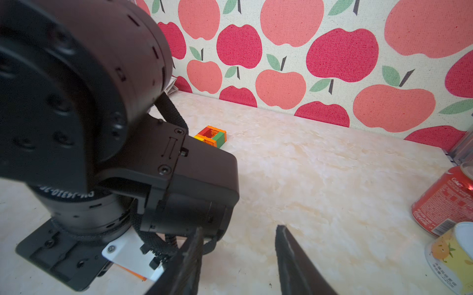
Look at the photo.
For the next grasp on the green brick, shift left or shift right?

Left

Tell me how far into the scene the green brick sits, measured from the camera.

17.7 inches

